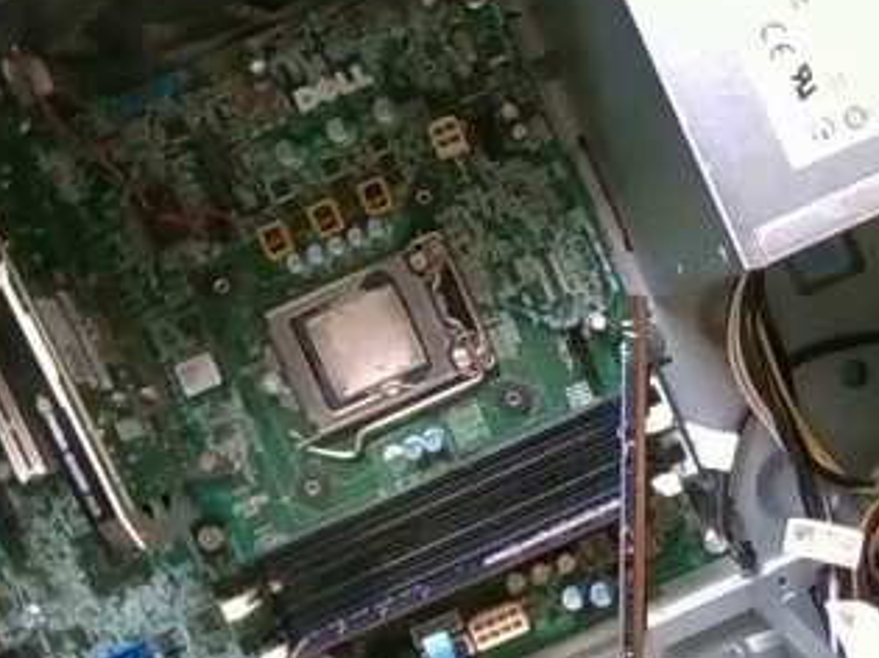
For this image, determine the depth of the CPU socket. Report lengths in mm. A rough figure will do. Answer: Estimated at 372 millimeters.
narrower than 40 millimeters, the CPU socket? Answer: No
The CPU socket at <386, 341> from the green motherboard at <224, 319>, distance in mm? A rough figure will do. Answer: I get 56 millimeters.
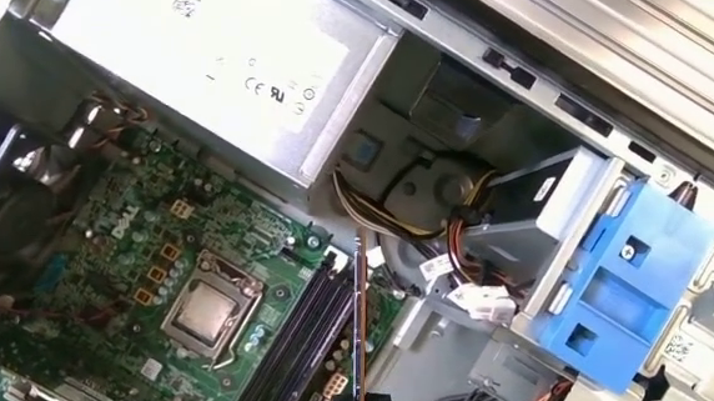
For this image, determine the depth of the processor socket. Report lengths in mm. A rough figure will do. Answer: Estimated at 349 millimeters.
narrower than 20 millimeters, the processor socket? Answer: No
